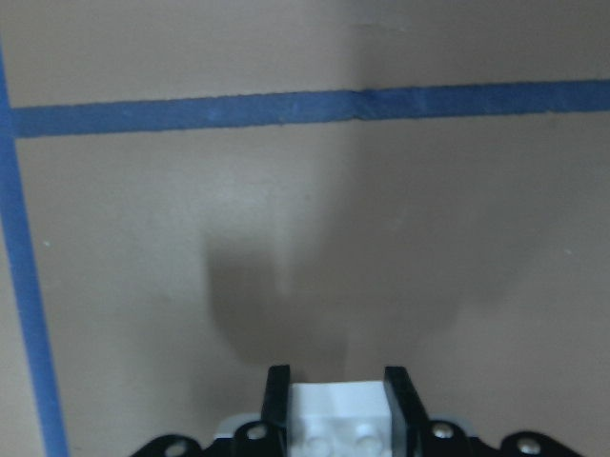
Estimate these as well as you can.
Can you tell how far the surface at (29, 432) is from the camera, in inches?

7.4 in

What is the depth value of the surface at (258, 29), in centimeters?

15.6 cm

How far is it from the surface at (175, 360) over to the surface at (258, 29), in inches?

5.3 in

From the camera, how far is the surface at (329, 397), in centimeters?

14.0 cm

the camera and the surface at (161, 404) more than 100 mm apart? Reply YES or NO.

YES

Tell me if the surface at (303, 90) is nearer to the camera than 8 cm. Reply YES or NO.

NO

